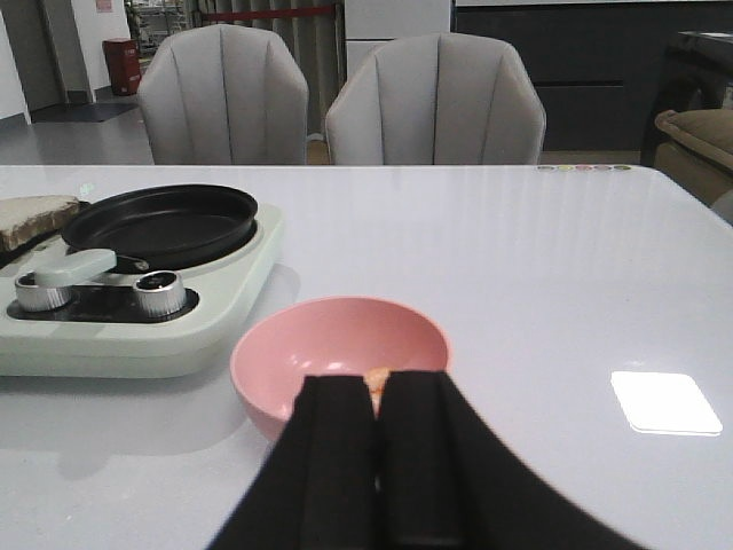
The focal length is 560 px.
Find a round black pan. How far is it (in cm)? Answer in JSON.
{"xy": [176, 226], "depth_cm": 53.7}
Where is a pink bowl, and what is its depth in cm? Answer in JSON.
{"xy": [341, 335], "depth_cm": 39.2}
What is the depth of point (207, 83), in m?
1.722
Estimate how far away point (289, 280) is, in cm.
55.1
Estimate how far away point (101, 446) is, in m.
0.357
